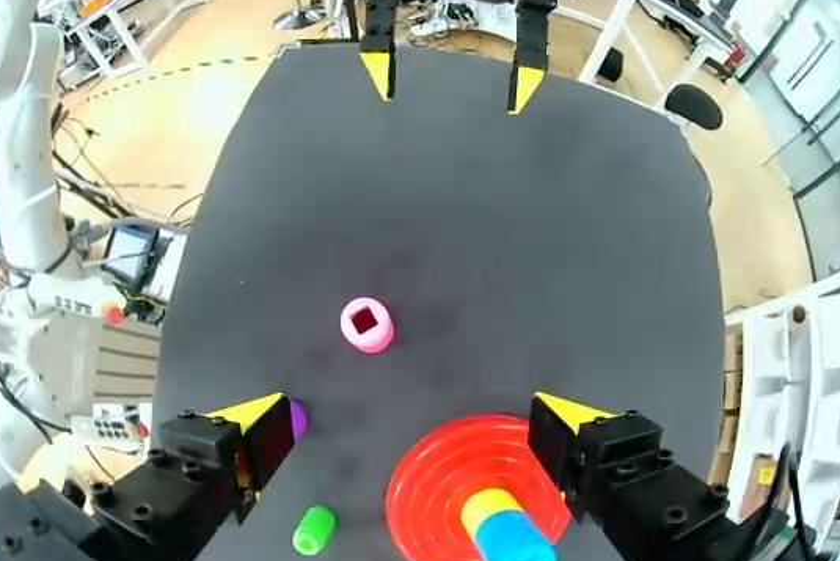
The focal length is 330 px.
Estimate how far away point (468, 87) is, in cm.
37.0
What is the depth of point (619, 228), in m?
0.324
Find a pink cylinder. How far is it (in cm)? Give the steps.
Location: (366, 324)
Edge pixels: (350, 342), (384, 308)
Size in pixels = √((384 - 350)² + (342 - 308)²) = 48 px
True size ≈ 3.6 cm
Depth = focal length · true size / size in pixels = 330 · 3.6 / 48 = 24.8 cm
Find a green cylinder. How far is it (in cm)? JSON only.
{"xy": [317, 525], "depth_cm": 21.3}
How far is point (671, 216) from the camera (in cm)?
33.4
